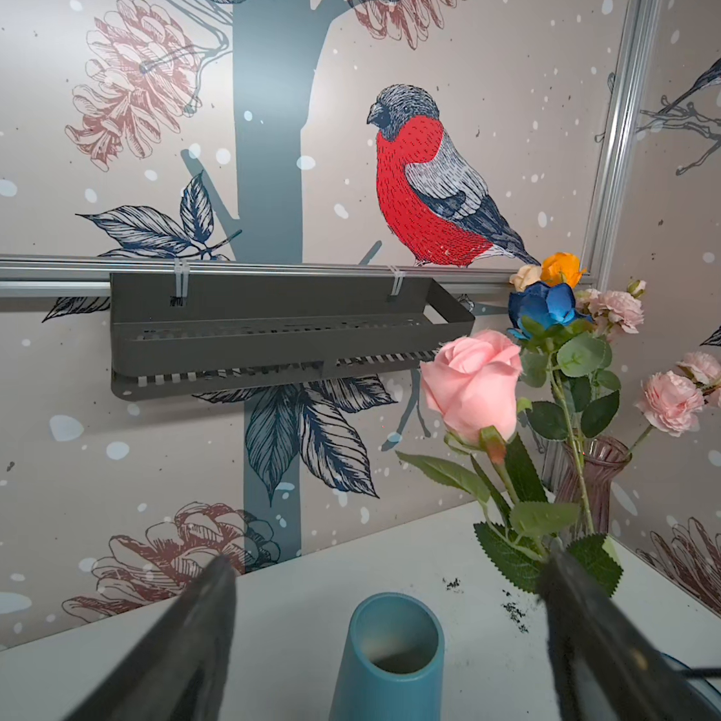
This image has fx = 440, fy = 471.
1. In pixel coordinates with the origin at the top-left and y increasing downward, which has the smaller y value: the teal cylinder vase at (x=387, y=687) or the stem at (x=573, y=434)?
the stem
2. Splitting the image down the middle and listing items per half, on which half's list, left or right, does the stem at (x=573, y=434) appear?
right
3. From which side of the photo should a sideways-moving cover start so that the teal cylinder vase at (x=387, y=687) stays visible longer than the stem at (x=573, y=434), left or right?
right
